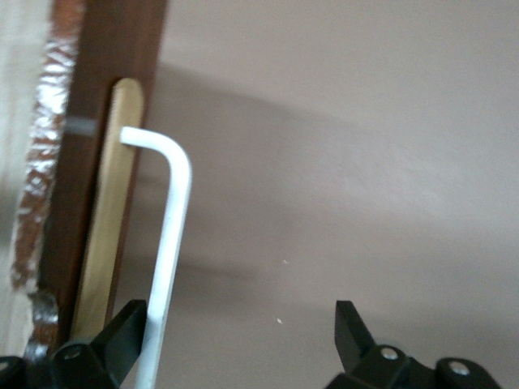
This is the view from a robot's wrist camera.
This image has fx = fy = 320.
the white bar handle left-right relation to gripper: left
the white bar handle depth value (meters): 0.125
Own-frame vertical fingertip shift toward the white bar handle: up
